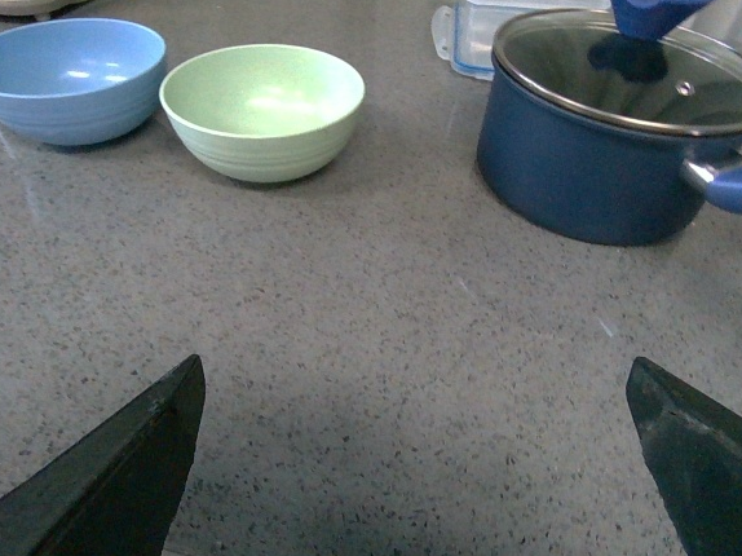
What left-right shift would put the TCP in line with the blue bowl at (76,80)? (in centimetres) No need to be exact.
24 cm to the left to line up with the blue bowl at (76,80).
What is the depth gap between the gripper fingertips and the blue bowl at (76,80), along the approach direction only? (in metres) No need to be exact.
About 0.35 m.
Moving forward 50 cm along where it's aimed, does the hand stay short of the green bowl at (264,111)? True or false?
false
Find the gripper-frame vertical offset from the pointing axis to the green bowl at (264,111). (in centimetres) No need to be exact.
For the arm to point straight at the green bowl at (264,111), its up/down shift in the end effector's frame is 3 cm down.
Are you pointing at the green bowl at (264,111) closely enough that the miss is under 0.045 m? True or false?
false
